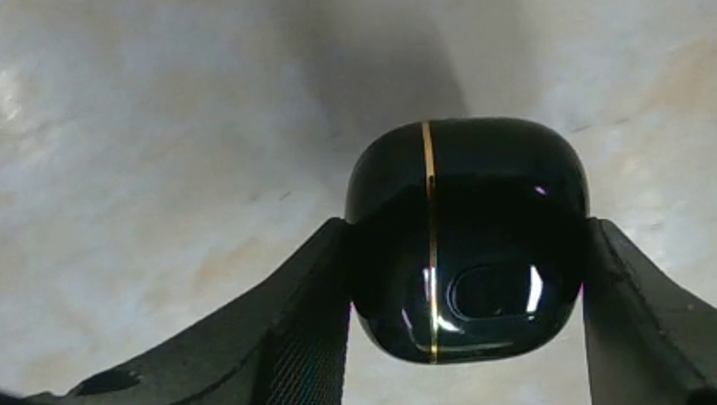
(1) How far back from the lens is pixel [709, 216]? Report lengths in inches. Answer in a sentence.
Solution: Pixel [709, 216] is at a depth of 7.8 in.
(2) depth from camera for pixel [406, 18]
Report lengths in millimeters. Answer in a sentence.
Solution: Pixel [406, 18] appears at a camera distance of 149 mm.
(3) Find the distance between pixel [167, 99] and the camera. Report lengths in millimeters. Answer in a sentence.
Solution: The camera is separated from pixel [167, 99] by 152 mm.
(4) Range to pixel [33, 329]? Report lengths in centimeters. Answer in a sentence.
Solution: Pixel [33, 329] appears at a camera distance of 18.0 cm.
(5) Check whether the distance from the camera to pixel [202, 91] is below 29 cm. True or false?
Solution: True.
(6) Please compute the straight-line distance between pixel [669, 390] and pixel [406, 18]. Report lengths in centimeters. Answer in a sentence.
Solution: Between pixel [669, 390] and pixel [406, 18], the distance is 9.2 cm.
